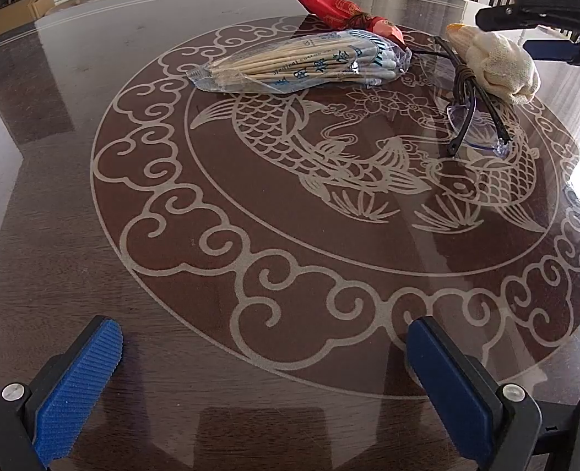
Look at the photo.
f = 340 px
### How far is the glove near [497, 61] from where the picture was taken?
Approximately 193 mm

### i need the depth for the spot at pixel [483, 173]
Approximately 173 mm

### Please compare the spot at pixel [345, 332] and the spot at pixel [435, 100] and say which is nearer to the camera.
The spot at pixel [345, 332]

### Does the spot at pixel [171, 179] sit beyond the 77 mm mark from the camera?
Yes

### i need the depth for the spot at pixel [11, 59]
Approximately 249 mm

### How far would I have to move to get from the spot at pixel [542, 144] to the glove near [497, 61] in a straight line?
Approximately 71 mm

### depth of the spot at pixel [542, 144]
Approximately 200 mm

